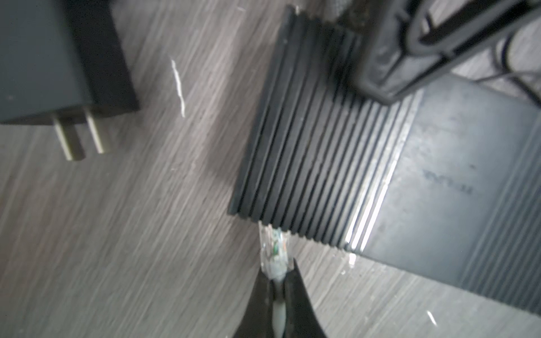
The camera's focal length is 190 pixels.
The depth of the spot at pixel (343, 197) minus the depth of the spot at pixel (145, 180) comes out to -3 centimetres.
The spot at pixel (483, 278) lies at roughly 8 centimetres from the camera.
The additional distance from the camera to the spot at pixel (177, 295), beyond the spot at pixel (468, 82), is 4 centimetres.
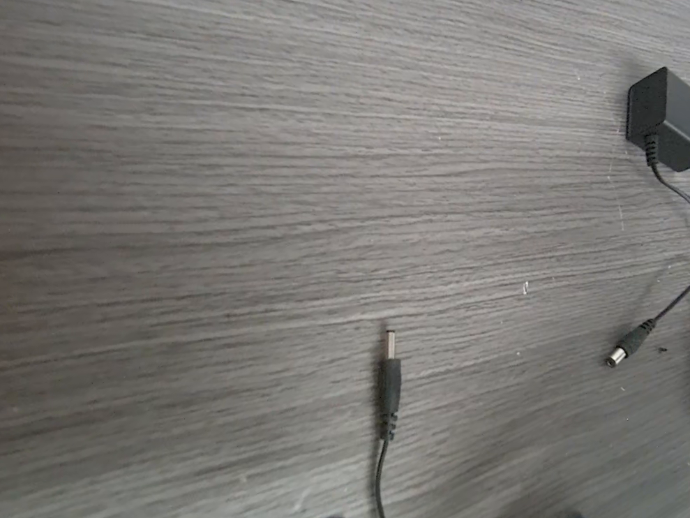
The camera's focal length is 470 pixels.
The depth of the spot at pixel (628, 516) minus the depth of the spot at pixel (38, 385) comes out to 6 centimetres.
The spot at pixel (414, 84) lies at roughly 20 centimetres from the camera.
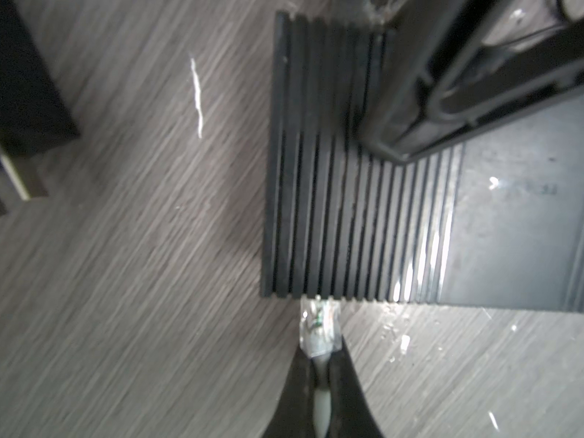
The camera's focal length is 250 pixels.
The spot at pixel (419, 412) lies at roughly 10 centimetres from the camera.
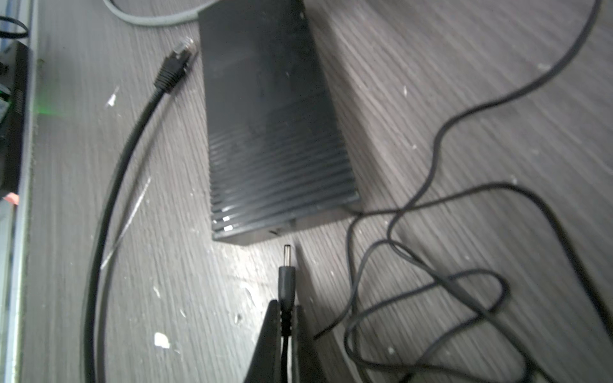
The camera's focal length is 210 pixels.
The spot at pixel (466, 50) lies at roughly 11 centimetres from the camera.
